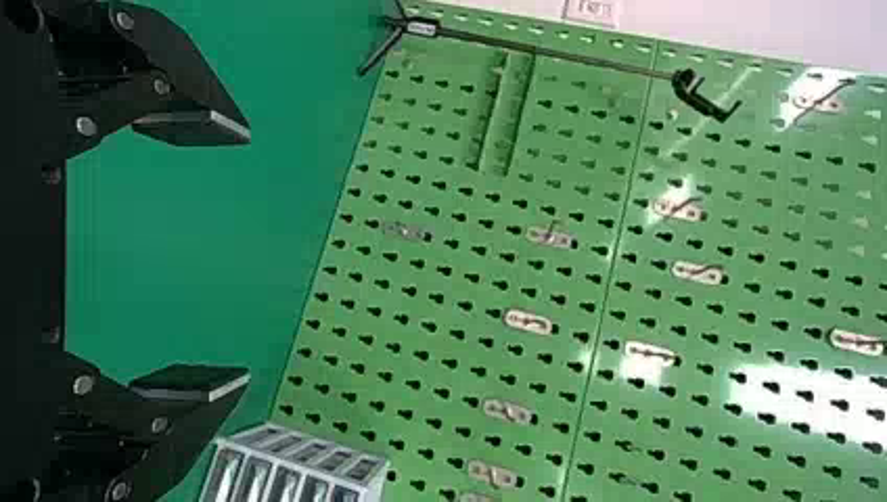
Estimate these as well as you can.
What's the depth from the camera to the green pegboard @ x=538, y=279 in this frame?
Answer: The green pegboard @ x=538, y=279 sits about 77.1 cm away.
